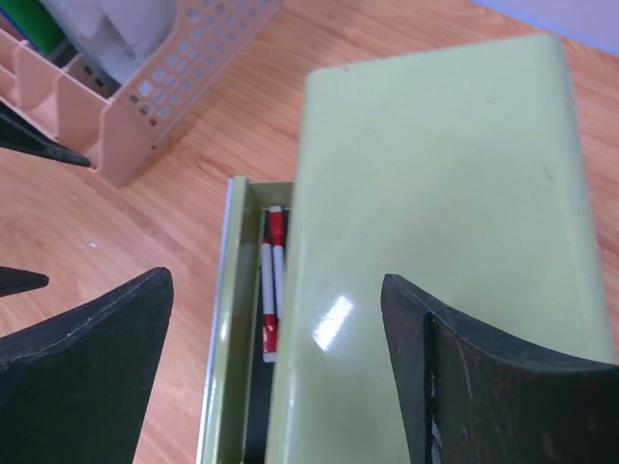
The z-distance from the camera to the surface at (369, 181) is 22.7 centimetres.
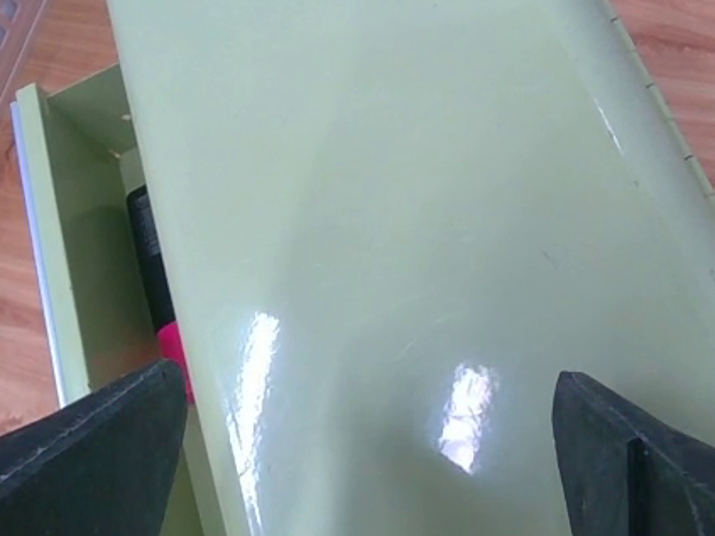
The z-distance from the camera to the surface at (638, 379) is 16.0 centimetres.
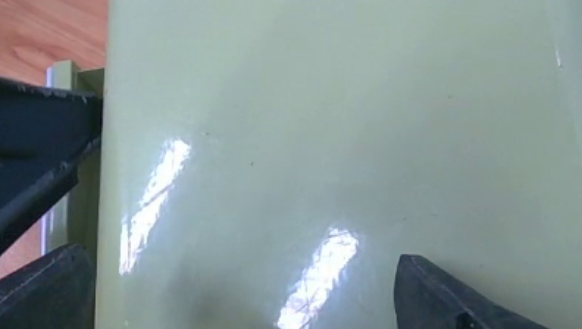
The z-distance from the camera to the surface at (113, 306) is 17.8 centimetres.
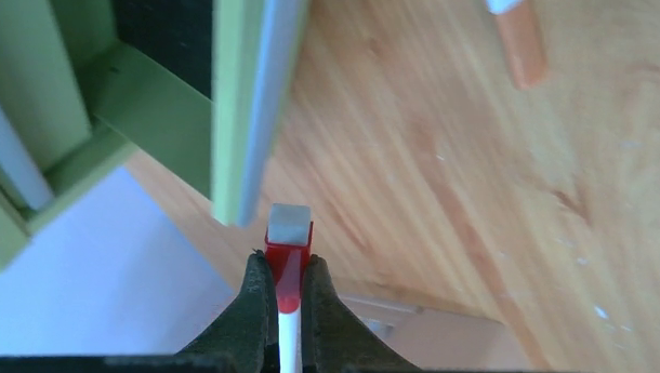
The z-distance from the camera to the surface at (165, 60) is 28.5 centimetres.
